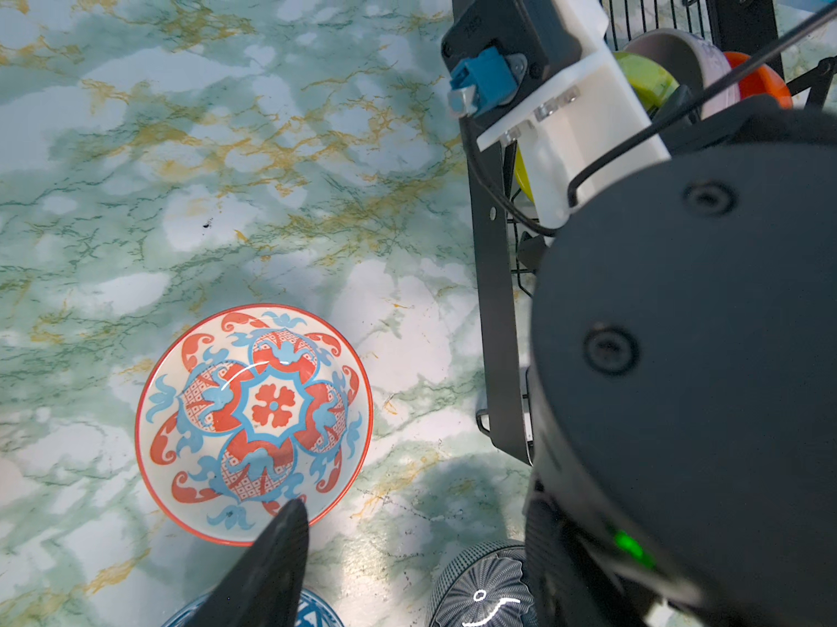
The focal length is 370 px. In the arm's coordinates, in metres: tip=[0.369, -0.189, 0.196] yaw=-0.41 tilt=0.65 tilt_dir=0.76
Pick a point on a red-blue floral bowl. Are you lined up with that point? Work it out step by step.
Red-blue floral bowl: at (252, 422)
Going straight down, the gripper lands at: (343, 425)
Gap right in the picture ≈ -0.057 m
Gap up in the picture ≈ -0.001 m
Picture right, in the arm's axes = (cos(yaw), sin(yaw)) = (cos(-0.41), sin(-0.41)) = (0.917, -0.399)
Picture up, in the arm's axes = (-sin(yaw), cos(yaw)) = (0.399, 0.917)
Move = gap right × picture right + gap up × picture up = -0.057 × (0.917, -0.399) + (-0.001) × (0.399, 0.917) = (-0.053, 0.022) m
Goal = tip + move = (0.369, -0.189) + (-0.053, 0.022) = (0.316, -0.167) m
Distance to move = √((-0.053)² + 0.022²) = 0.057 m
Lined up (within 0.02 m)? 0.057 ≥ 0.02, so no
